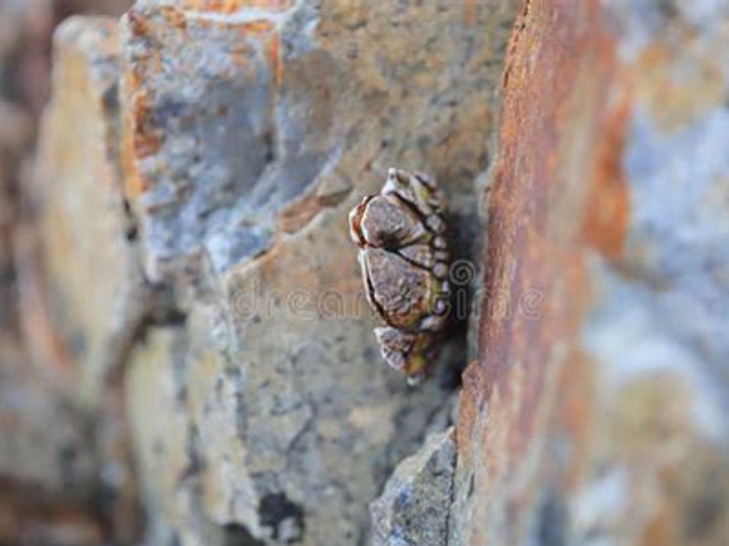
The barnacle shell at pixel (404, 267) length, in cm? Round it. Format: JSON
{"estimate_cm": 3}
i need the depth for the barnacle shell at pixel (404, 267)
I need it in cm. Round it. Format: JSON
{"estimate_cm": 26}
